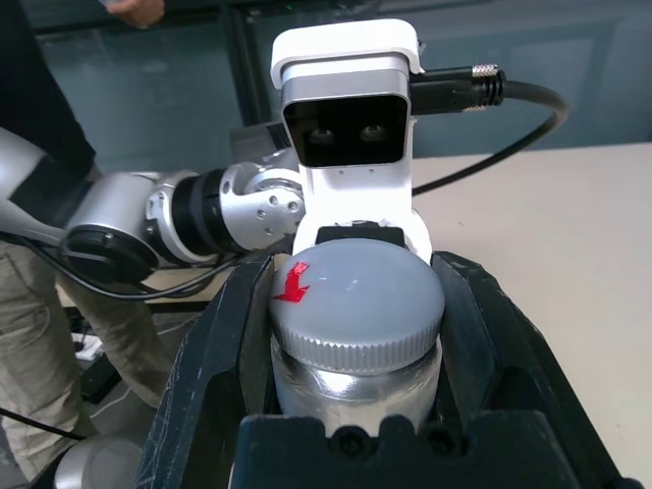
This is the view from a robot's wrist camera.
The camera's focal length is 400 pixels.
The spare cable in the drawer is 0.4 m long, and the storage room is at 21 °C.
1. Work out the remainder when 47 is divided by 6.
The remainder is 5.
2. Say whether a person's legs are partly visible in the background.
Yes, they are.
3. is the cap seen at (358, 295) behind the spot at (82, 379) depth-wise
Reply YES or NO.
NO
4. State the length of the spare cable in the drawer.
0.4 m
5. When you look at this photo, can you tell me which of the two, the spot at (133, 448) or the spot at (269, 427), is positioned farther away from the camera that took it?
the spot at (133, 448)
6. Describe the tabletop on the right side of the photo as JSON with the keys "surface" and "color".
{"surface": "tabletop", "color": "beige"}
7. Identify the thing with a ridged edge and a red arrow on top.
It is a grey lid on a container.
